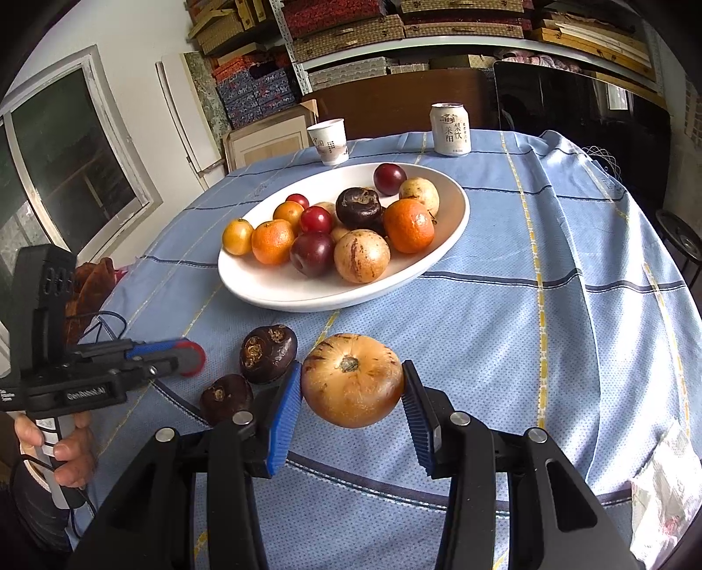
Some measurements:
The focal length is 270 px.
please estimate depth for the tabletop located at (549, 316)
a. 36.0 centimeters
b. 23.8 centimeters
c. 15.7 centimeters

c. 15.7 centimeters

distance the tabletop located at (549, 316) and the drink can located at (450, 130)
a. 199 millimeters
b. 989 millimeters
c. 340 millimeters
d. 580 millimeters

c. 340 millimeters

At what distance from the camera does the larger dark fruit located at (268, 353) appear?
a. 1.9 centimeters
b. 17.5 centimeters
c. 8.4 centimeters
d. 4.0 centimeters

b. 17.5 centimeters

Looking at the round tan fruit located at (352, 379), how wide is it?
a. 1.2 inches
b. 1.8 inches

b. 1.8 inches

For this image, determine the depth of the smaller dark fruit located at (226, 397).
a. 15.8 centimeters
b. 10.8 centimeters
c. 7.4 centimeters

a. 15.8 centimeters

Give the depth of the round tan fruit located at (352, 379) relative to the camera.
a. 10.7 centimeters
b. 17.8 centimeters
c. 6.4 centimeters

a. 10.7 centimeters

